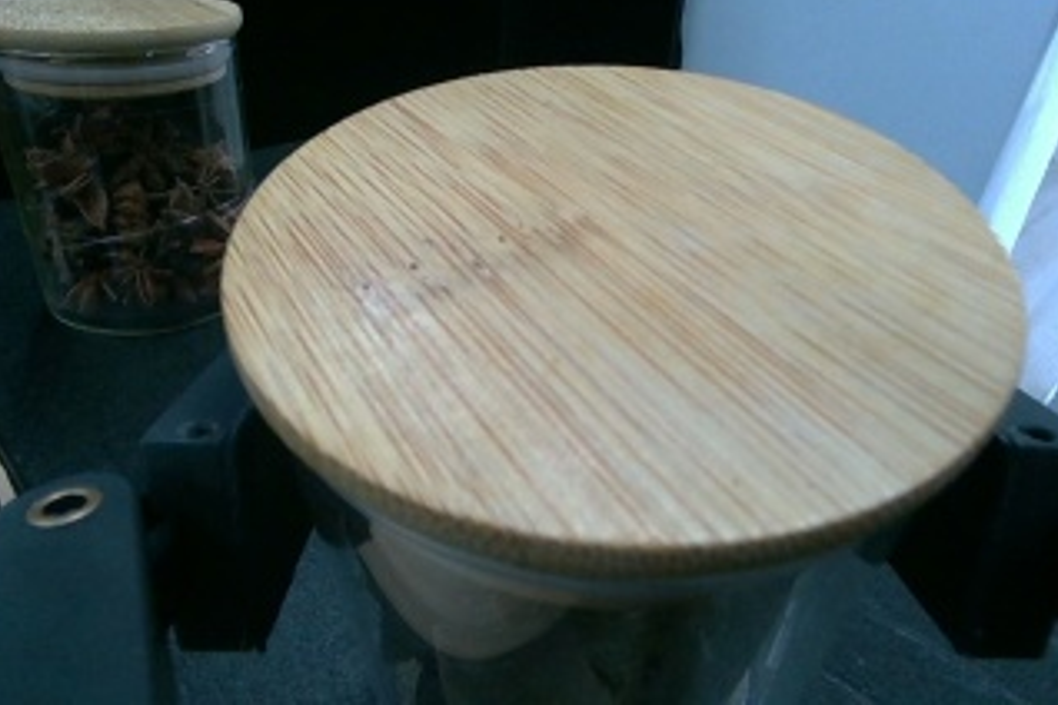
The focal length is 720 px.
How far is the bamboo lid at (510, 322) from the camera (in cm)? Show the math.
True size ≈ 7.4 cm
Opposite edges: (224, 322), (1023, 322)
Size in the image = 1023 − 224 = 799 px
Distance from the camera = focal length × true size ÷ size in the image = 720 × 7.4 ÷ 799 = 6.7 cm
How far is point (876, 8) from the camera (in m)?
1.432
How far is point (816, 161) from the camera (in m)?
0.089
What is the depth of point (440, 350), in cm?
6.4
